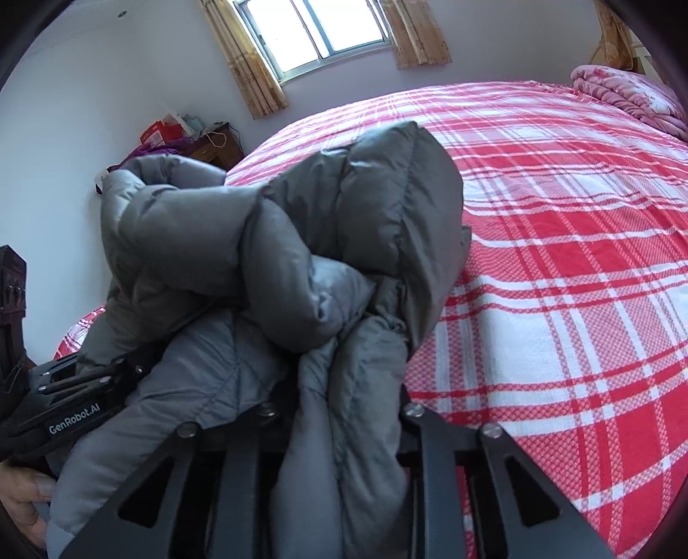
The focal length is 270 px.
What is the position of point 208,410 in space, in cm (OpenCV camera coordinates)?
(-5.1, 4.7, 9.0)

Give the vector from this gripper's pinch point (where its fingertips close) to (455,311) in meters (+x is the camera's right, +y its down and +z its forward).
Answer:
(0.065, -0.027, 0.007)

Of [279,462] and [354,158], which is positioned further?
[354,158]

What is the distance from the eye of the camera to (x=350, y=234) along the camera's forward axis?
106mm

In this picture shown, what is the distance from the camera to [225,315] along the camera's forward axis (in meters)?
0.113

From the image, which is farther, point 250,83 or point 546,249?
point 250,83

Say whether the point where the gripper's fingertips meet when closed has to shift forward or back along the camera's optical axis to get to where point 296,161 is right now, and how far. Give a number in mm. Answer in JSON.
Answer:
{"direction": "forward", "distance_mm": 336}

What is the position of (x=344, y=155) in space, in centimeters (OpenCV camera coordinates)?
(0.4, -6.5, 11.2)

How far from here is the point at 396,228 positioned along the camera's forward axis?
3.98 inches

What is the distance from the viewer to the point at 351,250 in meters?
0.108

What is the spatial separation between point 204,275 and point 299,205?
5.0cm

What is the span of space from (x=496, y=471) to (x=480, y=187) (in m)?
0.236

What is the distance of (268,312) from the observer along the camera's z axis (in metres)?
0.095

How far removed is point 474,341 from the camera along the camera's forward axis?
11.9cm

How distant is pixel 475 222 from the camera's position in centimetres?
17.8

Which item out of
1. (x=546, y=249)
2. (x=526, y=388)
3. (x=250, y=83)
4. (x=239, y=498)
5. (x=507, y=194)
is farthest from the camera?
(x=250, y=83)

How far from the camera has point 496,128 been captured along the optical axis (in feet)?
0.967

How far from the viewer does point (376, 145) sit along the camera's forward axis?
10.7 cm

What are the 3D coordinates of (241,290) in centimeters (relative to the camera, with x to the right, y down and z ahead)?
(-4.0, -0.1, 10.7)

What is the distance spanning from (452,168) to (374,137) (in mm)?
41

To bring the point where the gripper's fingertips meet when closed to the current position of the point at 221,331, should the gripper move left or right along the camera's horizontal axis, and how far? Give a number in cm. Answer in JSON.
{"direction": "left", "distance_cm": 5.2}

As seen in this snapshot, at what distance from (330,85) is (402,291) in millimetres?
2093

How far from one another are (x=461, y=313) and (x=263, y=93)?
2.179 metres

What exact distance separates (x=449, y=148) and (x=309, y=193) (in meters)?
0.276

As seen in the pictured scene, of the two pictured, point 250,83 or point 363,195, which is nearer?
point 363,195

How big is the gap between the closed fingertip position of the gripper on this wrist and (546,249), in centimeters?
15.8

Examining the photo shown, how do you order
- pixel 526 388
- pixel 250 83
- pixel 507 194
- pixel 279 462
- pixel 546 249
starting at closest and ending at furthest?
pixel 279 462, pixel 526 388, pixel 546 249, pixel 507 194, pixel 250 83
